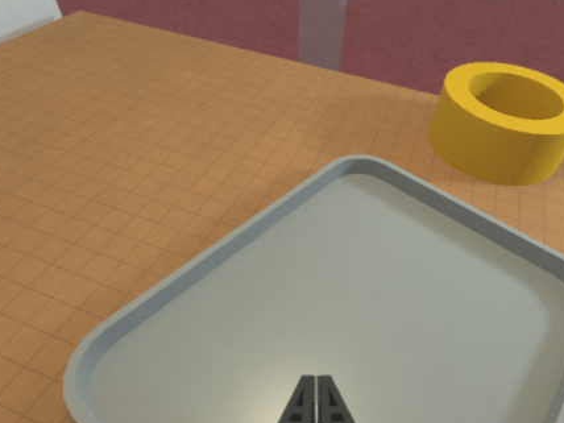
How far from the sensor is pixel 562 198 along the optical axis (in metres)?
0.284

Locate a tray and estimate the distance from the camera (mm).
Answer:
(399, 338), 198 mm

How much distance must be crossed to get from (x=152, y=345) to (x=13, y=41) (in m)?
0.427

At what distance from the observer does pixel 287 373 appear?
186 mm

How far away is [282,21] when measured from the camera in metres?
2.630

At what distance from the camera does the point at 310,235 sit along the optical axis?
25.3 cm

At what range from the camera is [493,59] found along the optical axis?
230.4 centimetres

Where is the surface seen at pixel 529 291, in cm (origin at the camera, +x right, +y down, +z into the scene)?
(15.3, 5.0, 21.8)

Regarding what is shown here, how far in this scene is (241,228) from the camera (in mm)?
238

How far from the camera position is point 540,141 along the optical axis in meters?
0.265

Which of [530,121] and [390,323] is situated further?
[530,121]

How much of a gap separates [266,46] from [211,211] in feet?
7.490

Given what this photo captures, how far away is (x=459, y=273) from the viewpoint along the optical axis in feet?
0.752

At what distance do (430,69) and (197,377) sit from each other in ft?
7.786

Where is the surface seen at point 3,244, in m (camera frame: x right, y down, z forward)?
(-0.172, 0.022, 0.253)
